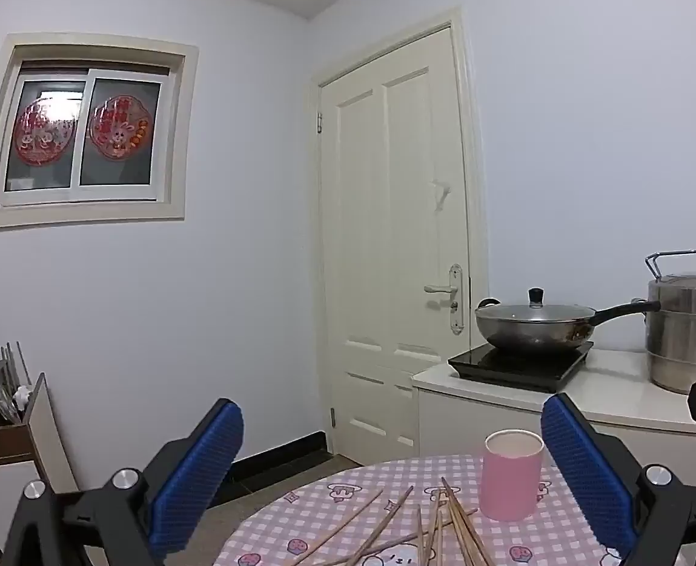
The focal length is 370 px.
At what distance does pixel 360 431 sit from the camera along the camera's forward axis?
70.19 inches

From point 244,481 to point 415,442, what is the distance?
1.215m

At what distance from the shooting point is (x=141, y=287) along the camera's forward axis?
1.416 m

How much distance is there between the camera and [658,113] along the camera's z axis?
28.51 inches

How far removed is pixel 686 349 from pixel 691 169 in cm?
56.1

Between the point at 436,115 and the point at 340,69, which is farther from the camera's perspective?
the point at 340,69

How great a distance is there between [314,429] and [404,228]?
121.5 centimetres

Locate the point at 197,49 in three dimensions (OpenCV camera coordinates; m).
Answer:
(-0.777, -1.142, 1.487)

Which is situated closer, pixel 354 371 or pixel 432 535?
pixel 432 535

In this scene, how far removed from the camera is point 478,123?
1195 mm

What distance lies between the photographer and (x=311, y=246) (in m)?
1.937

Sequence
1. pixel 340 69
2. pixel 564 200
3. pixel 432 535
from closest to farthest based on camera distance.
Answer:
1. pixel 432 535
2. pixel 564 200
3. pixel 340 69

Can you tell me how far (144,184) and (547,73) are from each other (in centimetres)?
167.3

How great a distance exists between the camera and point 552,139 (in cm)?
100.0

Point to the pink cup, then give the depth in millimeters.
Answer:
[512,475], 388 millimeters

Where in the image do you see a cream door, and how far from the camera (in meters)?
[397, 246], 1.528 meters

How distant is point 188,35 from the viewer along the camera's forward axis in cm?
145.0

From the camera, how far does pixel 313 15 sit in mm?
1873

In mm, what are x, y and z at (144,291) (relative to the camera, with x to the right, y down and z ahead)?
(-866, 31, 1424)
